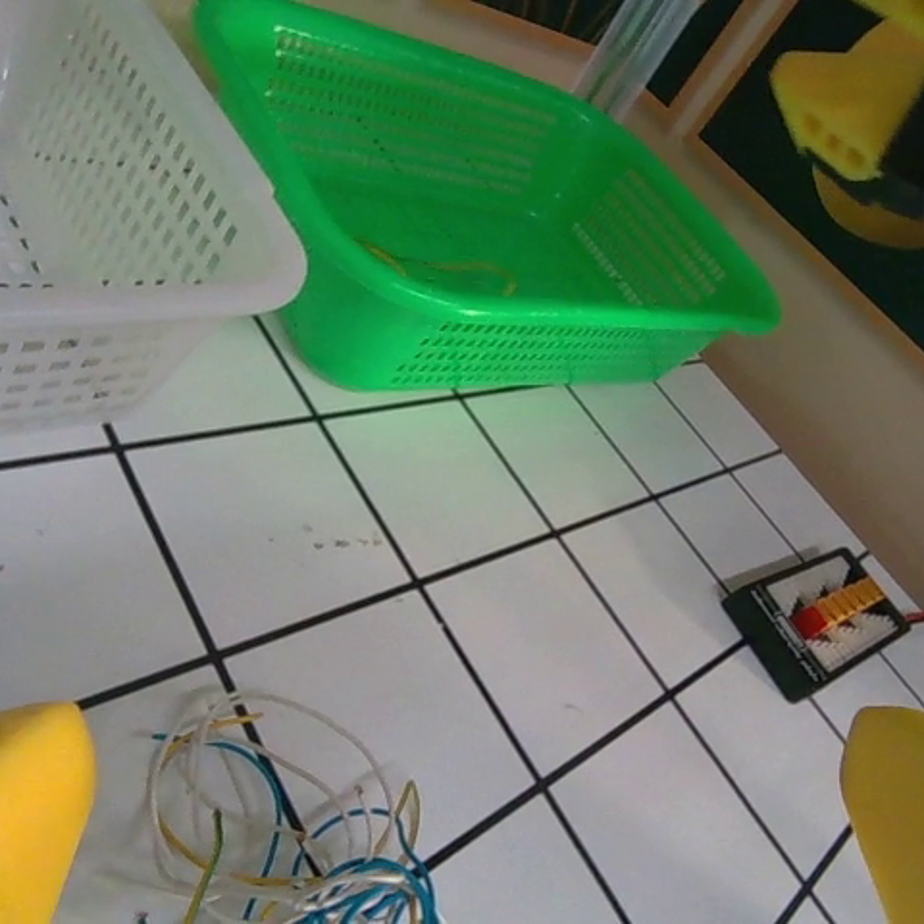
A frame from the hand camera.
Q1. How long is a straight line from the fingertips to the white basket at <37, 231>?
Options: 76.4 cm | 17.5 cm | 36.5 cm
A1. 36.5 cm

